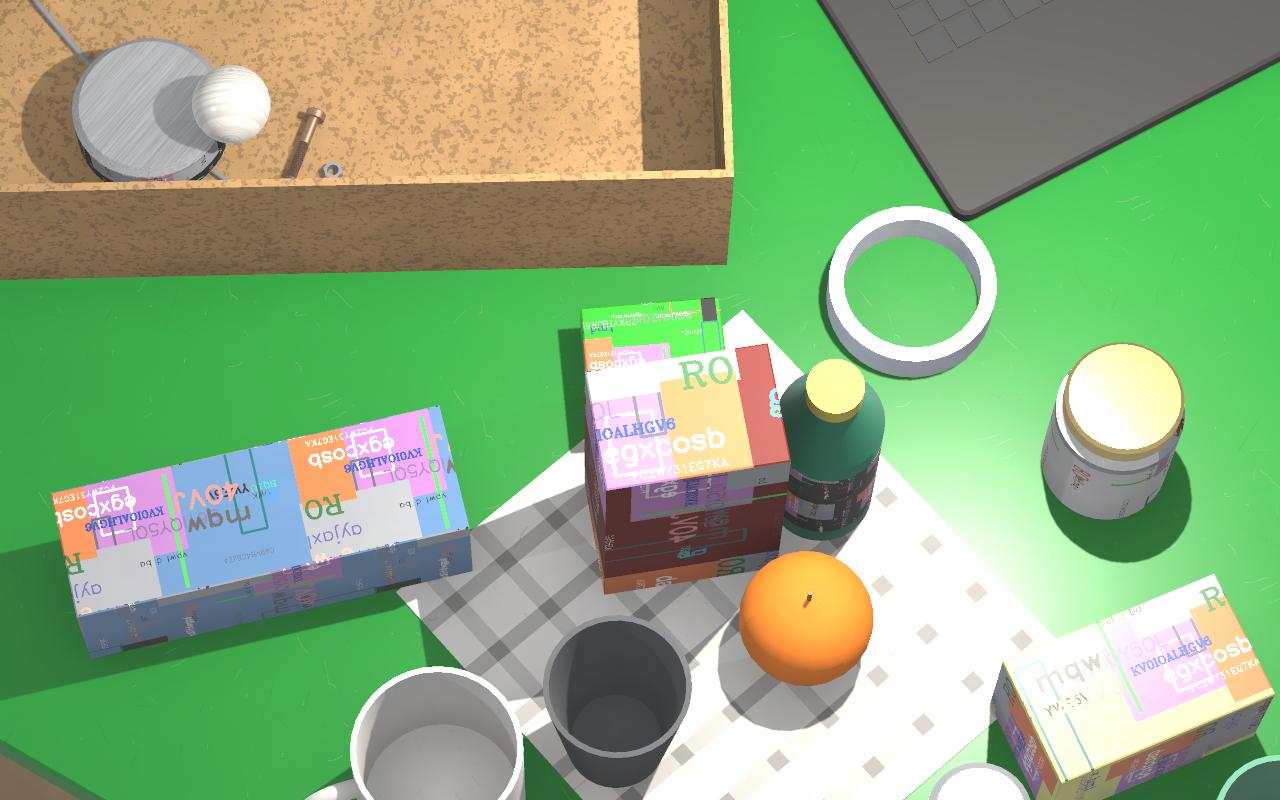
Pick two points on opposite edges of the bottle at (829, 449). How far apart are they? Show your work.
Real span: about 4.7 cm
Edges: (789, 451), (880, 448)
Span in the image = sqrt((880 - 789)^2 + (451 - 448)^2) = 91 px
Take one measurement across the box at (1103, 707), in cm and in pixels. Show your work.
Real span: about 13.8 cm
Edges: (1011, 747), (1250, 646)
Span in the image = sqrt((1250 - 1011)^2 + (747 - 646)^2) = 259 px
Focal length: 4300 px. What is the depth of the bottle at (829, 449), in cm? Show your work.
Distance from the camera = focal length * real span / span in the image = 4300 * 4.7 / 91 = 222.1 cm
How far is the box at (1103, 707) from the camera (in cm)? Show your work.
Distance from the camera = focal length * real span / span in the image = 4300 * 13.8 / 259 = 229.1 cm
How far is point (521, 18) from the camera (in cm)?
244.0
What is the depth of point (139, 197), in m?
2.282
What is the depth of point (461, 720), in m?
2.278
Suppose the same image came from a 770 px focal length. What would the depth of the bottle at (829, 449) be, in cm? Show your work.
Distance from the camera = focal length * real span / span in the image = 770 * 4.7 / 91 = 39.8 cm
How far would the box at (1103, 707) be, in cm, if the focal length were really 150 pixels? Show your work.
Distance from the camera = focal length * real span / span in the image = 150 * 13.8 / 259 = 8.0 cm
